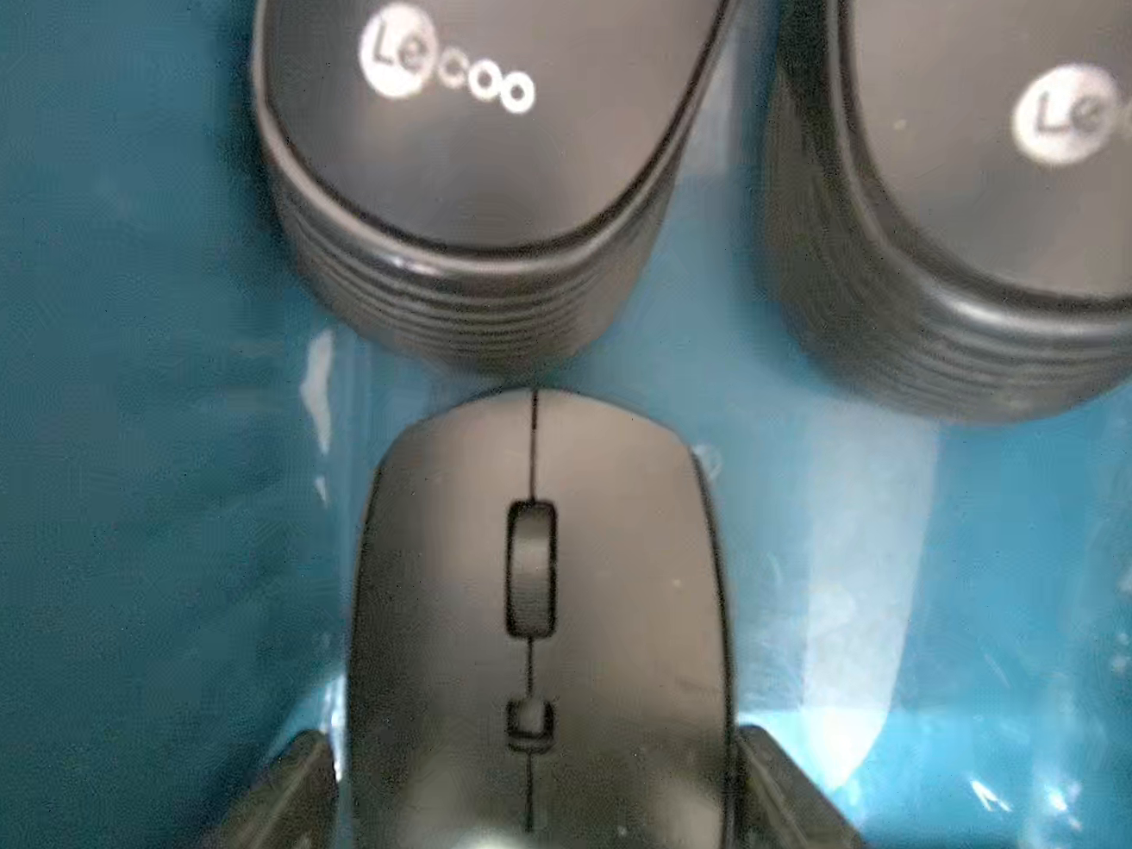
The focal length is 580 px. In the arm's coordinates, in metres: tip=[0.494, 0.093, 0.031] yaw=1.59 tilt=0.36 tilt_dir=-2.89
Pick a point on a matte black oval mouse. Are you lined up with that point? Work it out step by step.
Matte black oval mouse: at (534, 658)
Going straight down, the gripper lands at: (531, 762)
Offset right in the image ~ 0.001 m
Offset up in the image ~ 0.024 m
Image right, in the arm's axes = (cos(yaw), sin(yaw)) = (cos(1.59), sin(1.59)) = (-0.019, 1.000)
Image up, in the arm's axes = (-sin(yaw), cos(yaw)) = (-1.000, -0.019)
Move = offset right * image right + offset up * image up = 0.001 * (-0.019, 1.000) + 0.024 * (-1.000, -0.019) = (-0.024, 0.001) m
Goal = tip + move = (0.494, 0.093) + (-0.024, 0.001) = (0.470, 0.094) m
Length of the move = sqrt((-0.024)**2 + 0.001**2) = 0.024 m
Lined up (within 0.02 m)? 0.024 >= 0.02, so no
